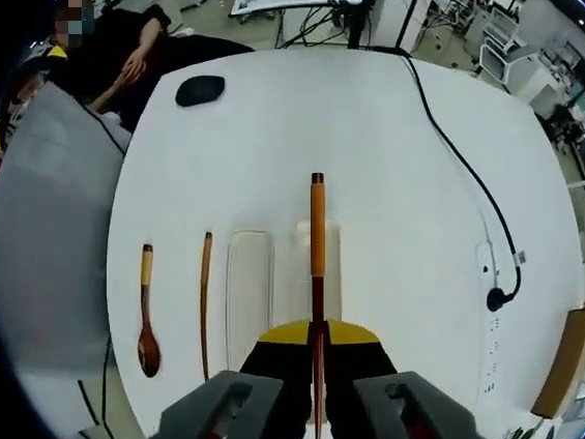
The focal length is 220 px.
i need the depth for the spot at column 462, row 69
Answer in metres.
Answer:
1.480 metres
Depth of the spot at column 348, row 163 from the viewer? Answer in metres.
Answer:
0.280 metres
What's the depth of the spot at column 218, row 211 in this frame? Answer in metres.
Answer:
0.268 metres
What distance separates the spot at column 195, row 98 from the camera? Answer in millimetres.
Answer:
318 millimetres
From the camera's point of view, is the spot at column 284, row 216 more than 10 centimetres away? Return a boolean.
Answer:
true
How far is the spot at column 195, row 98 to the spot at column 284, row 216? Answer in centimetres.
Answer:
27.3 centimetres
